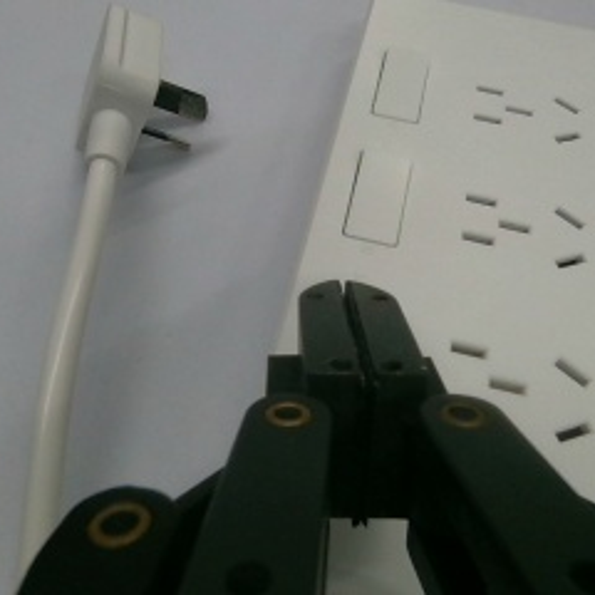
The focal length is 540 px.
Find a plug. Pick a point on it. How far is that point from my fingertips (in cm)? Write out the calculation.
Where the fingertips would meet: pixel (333, 333), depth ≈ 11.4 cm
Plug: pixel (125, 92), depth ≈ 14.5 cm
Forward = object depth − fingertip depth = 14.5 − 11.4 = 3.1 cm
Right of the fingertips ≈ -5.4 cm
Down from the fingertips ≈ -6.3 cm
Distance = √(forward² + right² + down²) = √(3.1² + (-5.4)² + (-6.3)²) = 8.9 cm
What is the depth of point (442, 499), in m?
0.065
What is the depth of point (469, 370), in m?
0.118
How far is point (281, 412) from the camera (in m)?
0.074
